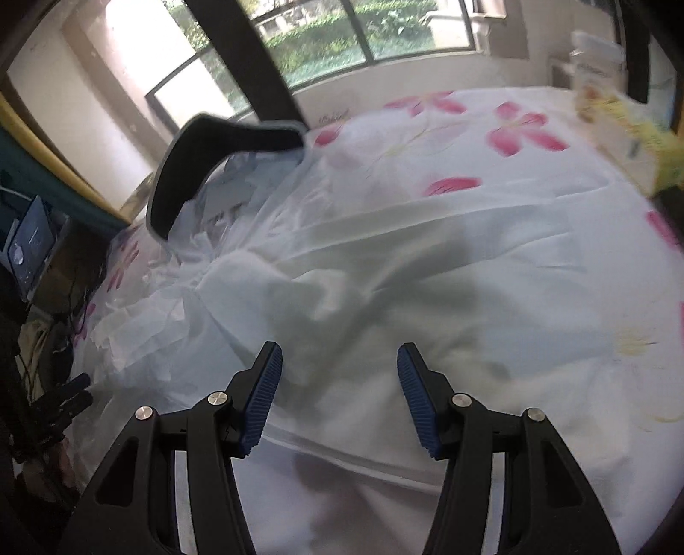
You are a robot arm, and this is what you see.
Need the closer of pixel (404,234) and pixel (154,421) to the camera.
pixel (154,421)
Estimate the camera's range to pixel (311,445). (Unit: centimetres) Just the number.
11.2
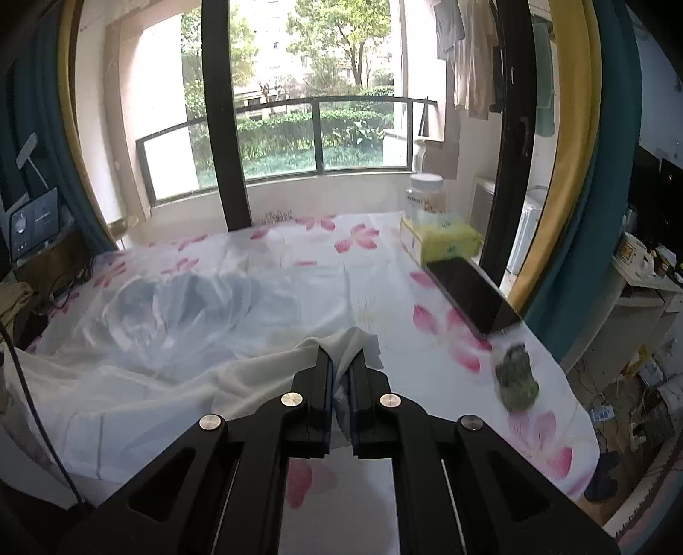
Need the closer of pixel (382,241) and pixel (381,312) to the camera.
pixel (381,312)
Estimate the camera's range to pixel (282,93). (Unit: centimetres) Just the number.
129.9
